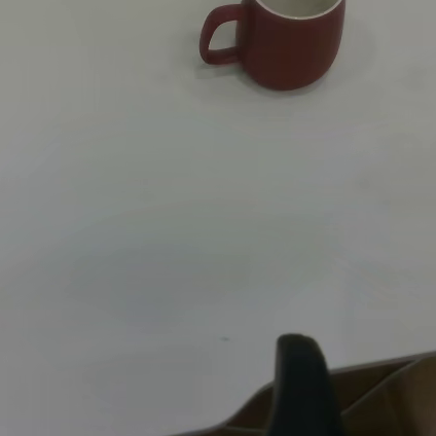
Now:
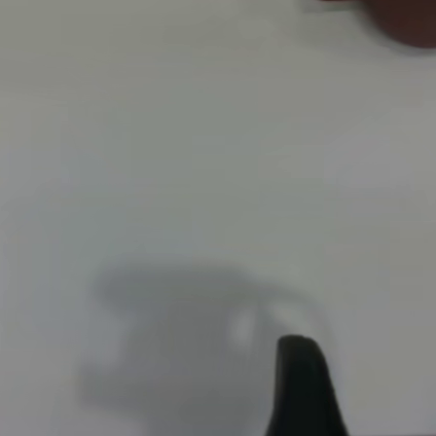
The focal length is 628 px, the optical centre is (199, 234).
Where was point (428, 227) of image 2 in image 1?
[321, 206]
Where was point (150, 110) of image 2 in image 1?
[89, 151]
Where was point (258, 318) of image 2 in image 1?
[197, 291]
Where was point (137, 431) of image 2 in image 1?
[101, 402]
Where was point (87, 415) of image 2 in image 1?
[55, 395]
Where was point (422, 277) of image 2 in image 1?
[324, 242]
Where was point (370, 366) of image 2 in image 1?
[296, 316]
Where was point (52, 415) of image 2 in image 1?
[22, 400]
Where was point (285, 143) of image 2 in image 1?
[199, 161]
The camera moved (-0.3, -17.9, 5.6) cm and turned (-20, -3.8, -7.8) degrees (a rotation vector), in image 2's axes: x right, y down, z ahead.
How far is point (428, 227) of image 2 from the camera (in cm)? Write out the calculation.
In image 1: (321, 206)
Lens distortion: small
Without the rotation = (321, 206) rotated by (20, 3.8, 7.8) degrees = (395, -6)
Disparity in y = -6 - 227 = -233 px
Pixels from centre = -6 - 234 = -240 px
Depth = (focal length * move down - pixels from centre * move ahead) / disparity = (628 * (-17.9) - (-240) * 5.6) / (-233) = (-11241.2 - (-1344)) / (-233) = -9897.2 / (-233) = 42.5 cm
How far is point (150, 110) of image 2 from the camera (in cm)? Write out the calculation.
In image 1: (89, 151)
Lens distortion: small
Without the rotation = (89, 151) rotated by (20, 3.8, 7.8) degrees = (151, -104)
Disparity in y = -104 - 110 = -214 px
Pixels from centre = -104 - 234 = -338 px
Depth = (focal length * move down - pixels from centre * move ahead) / disparity = (628 * (-17.9) - (-338) * 5.6) / (-214) = (-11241.2 - (-1892.8)) / (-214) = -9348.4 / (-214) = 43.7 cm
